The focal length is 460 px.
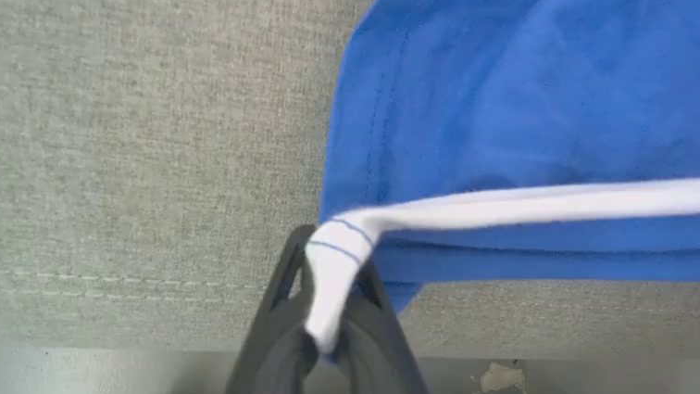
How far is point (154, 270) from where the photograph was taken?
0.145 meters

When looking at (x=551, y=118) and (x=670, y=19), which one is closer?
(x=551, y=118)

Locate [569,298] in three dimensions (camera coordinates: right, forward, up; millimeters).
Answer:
(91, 194, -43)

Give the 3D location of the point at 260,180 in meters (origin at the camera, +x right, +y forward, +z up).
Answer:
(-0.030, 0.150, 0.005)

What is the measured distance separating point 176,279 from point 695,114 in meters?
0.204

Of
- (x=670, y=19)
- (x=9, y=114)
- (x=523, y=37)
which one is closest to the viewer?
(x=9, y=114)

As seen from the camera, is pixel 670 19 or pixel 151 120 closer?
pixel 151 120

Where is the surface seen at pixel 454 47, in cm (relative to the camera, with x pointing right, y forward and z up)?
(3.5, 15.5, 5.1)

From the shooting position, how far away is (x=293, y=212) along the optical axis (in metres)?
0.154

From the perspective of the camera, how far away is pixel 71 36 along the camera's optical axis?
132 millimetres

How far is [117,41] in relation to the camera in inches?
5.30

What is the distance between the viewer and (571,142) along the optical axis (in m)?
0.161

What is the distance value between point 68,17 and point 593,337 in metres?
0.237

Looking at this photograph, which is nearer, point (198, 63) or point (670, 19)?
point (198, 63)

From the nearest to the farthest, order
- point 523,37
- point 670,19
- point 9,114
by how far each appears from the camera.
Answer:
point 9,114, point 523,37, point 670,19

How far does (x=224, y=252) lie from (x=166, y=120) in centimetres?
4.6

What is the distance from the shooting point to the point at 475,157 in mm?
153

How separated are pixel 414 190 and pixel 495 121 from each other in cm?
3.6

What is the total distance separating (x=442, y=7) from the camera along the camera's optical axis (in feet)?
0.480

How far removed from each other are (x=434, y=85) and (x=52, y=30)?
121 mm

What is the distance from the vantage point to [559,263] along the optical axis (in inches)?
6.02

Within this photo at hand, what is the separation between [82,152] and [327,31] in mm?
85

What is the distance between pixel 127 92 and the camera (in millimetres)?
137
